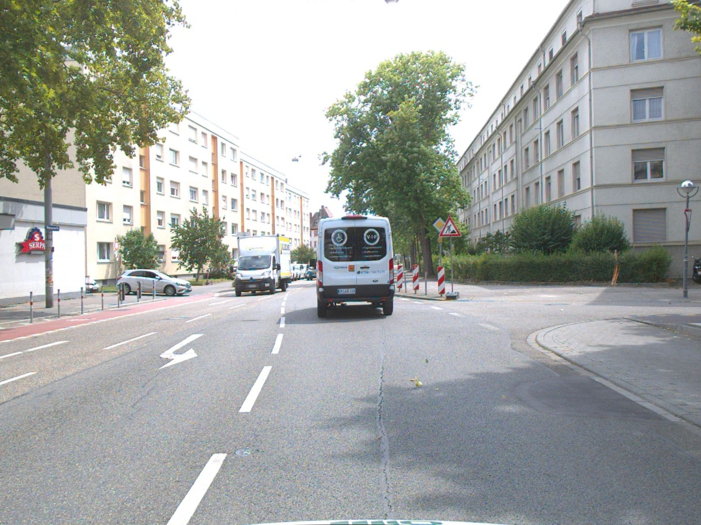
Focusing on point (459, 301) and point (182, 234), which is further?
point (182, 234)

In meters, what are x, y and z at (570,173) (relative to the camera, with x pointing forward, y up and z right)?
(43.18, 5.19, 13.41)

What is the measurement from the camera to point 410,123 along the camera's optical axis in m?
51.6

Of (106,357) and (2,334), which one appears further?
(2,334)

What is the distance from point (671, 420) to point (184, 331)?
11.3 meters

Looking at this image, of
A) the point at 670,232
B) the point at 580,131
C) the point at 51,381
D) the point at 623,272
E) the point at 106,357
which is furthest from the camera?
the point at 580,131

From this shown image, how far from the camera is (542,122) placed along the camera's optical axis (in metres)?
50.1

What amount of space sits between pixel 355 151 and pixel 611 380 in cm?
4674

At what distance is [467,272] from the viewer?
40456 millimetres

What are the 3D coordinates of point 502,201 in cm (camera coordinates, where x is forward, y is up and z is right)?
(6857, 568, 1475)

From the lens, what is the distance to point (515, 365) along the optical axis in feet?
32.5

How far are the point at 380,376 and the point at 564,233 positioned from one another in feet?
93.1

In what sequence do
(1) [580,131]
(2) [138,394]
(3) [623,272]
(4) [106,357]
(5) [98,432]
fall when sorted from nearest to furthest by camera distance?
(5) [98,432] < (2) [138,394] < (4) [106,357] < (3) [623,272] < (1) [580,131]

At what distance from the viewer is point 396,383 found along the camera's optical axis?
8605 millimetres

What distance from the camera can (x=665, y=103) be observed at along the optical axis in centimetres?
3661

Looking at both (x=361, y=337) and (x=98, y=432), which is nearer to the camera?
(x=98, y=432)

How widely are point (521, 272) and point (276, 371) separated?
26.3 m

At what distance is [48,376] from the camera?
9.64 meters

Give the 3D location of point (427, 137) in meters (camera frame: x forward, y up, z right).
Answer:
(56.48, 9.53, 6.14)

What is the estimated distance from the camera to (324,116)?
5375 cm

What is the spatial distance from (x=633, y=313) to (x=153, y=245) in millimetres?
41482

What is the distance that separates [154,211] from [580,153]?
1370 inches

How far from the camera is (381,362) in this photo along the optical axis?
1051 cm
